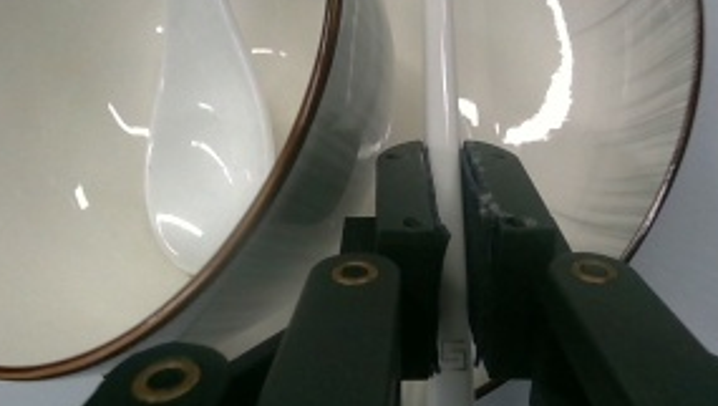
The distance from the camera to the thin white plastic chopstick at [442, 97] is 0.114 m.
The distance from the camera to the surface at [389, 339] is 0.063 m.
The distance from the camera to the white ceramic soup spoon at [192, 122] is 0.140 m.
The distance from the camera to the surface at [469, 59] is 0.142 m.
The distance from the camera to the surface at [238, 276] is 0.084 m.
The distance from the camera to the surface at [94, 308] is 0.134 m.
